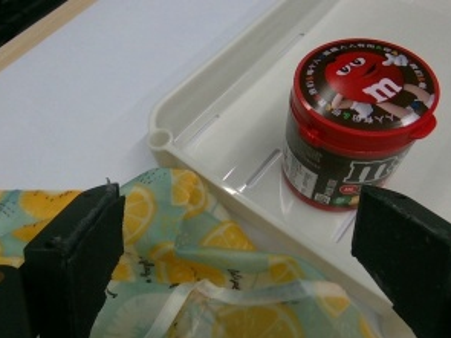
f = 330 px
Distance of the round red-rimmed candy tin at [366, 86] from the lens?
Around 14.9 cm.

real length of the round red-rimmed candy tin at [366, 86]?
Around 9.1 cm.

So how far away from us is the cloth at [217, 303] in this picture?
Around 16.5 cm.

